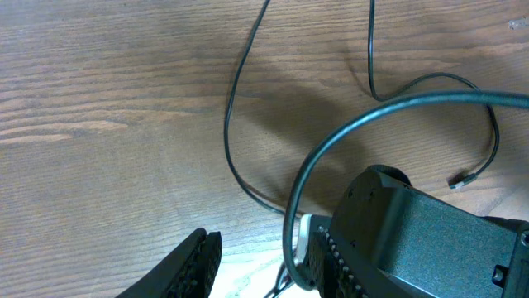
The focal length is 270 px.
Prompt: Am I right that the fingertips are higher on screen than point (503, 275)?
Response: Yes.

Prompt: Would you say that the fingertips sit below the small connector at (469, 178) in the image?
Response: Yes.

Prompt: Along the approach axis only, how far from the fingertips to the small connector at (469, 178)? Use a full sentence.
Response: The forward offset of the small connector at (469, 178) from the gripper's fingertips along the gripper's axis is 22.8 cm.

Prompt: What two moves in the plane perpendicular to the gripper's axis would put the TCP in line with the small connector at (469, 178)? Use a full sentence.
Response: The alignment correction needed for the small connector at (469, 178) in gripper coordinates is 26.7 cm to the right and 11.7 cm down.

